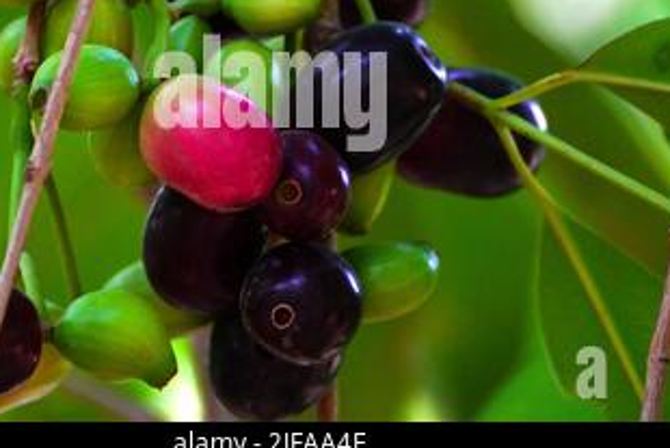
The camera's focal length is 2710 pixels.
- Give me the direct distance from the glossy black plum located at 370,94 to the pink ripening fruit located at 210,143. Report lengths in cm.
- 3.5cm.
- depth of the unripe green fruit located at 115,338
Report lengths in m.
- 0.426m.
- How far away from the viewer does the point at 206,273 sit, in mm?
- 434mm.
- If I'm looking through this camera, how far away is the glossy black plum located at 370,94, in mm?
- 436mm.
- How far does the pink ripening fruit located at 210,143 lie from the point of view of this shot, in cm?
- 41.2cm.
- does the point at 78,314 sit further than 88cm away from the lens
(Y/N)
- N.
